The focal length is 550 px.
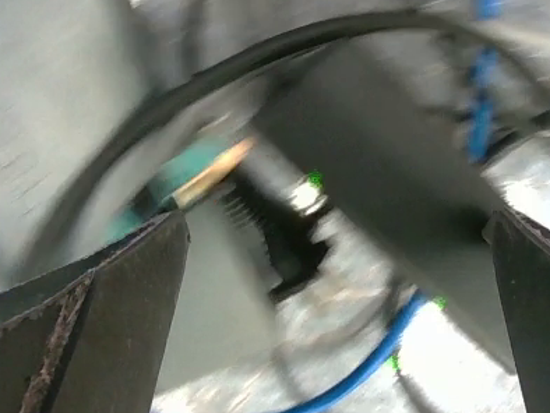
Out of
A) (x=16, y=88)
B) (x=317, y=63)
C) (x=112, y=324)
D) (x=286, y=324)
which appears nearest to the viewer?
(x=112, y=324)

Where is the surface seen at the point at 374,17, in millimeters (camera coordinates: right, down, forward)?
(33, -62, 173)

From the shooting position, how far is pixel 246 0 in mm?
179

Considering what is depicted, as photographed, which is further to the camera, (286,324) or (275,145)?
(286,324)

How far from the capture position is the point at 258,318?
0.652 ft

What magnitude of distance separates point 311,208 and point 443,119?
0.061 m

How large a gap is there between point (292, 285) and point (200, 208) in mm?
44

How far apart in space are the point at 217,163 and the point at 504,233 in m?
0.088

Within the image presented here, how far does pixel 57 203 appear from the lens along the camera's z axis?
179mm

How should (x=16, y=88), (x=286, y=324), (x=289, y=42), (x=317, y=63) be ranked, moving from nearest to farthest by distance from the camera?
1. (x=317, y=63)
2. (x=289, y=42)
3. (x=16, y=88)
4. (x=286, y=324)

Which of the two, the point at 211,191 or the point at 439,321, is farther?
the point at 439,321

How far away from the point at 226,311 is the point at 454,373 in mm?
120

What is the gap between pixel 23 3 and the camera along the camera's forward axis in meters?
0.175

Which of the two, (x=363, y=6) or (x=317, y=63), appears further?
(x=363, y=6)

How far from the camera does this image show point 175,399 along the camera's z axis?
0.788 feet

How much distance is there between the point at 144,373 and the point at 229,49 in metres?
0.107

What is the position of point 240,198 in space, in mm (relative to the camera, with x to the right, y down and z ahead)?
(-11, -3, 184)

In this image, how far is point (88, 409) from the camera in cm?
10.3

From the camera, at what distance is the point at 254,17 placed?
182 millimetres

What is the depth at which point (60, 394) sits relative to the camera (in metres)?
0.093

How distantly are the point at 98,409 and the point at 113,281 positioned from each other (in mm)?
23

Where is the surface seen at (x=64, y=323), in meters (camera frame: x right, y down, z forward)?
(-0.033, 0.018, 0.094)

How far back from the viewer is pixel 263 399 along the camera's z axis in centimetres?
24.5
